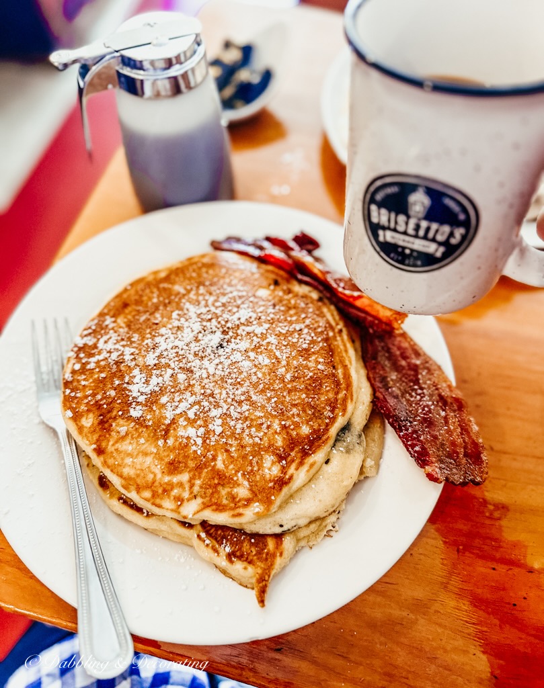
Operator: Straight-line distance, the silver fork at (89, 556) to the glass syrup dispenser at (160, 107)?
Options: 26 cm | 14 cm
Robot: 26 cm
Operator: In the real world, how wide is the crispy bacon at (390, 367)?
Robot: 3 cm
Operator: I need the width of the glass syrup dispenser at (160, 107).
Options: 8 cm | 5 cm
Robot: 8 cm
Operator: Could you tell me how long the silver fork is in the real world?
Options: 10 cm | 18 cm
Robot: 18 cm
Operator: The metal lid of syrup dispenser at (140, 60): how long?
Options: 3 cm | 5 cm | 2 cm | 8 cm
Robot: 8 cm
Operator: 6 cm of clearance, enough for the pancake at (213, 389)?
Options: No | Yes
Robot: No
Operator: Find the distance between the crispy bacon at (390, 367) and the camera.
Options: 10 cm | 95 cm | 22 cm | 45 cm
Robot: 45 cm
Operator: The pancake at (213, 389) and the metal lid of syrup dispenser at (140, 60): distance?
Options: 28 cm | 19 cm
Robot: 19 cm
